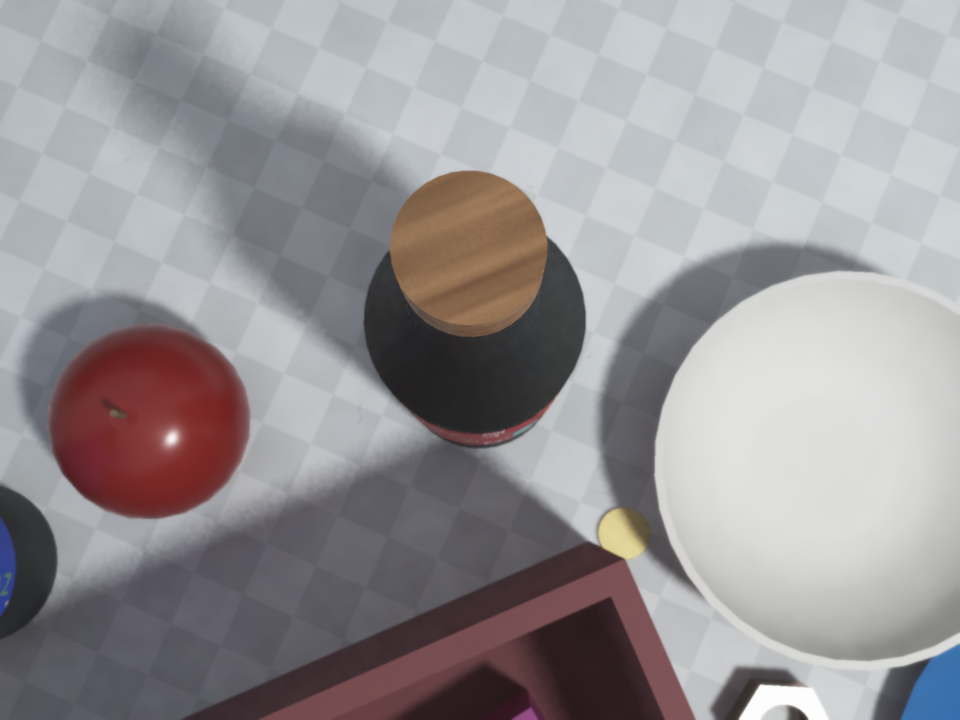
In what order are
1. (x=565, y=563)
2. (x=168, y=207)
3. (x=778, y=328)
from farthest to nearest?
(x=168, y=207) > (x=778, y=328) > (x=565, y=563)

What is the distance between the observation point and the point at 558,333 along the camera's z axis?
0.964 ft

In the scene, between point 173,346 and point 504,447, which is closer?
point 173,346

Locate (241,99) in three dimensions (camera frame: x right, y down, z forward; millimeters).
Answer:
(-95, -103, 466)

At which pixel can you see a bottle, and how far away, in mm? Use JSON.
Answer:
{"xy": [474, 311], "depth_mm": 222}

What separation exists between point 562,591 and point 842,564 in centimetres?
16.1

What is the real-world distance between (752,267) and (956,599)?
5.59 inches

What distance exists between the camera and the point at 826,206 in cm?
45.9

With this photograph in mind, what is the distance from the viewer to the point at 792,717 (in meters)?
0.438

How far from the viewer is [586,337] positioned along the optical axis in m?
0.454

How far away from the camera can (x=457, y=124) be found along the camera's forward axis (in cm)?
46.4

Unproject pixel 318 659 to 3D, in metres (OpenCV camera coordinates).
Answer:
(-0.060, 0.112, 0.439)

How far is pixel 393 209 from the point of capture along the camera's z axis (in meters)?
0.460

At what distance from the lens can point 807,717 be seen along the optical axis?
42.4 cm

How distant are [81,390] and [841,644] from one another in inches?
10.82

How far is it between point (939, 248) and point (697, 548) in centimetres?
15.5

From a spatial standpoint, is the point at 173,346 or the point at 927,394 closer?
the point at 173,346

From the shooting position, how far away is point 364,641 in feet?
1.410
